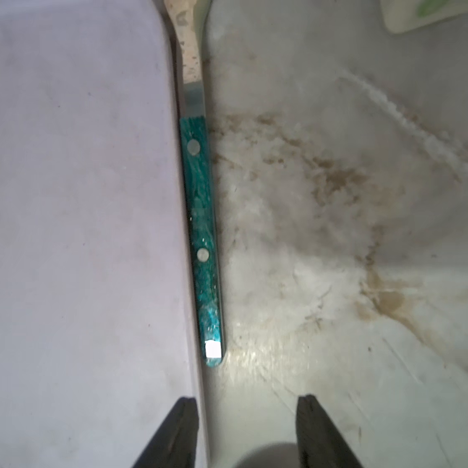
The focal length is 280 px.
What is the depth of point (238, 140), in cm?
13.2
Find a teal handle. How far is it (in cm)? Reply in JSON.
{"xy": [196, 158], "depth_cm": 12.7}
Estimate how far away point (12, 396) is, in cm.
18.2
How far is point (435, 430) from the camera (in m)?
0.148
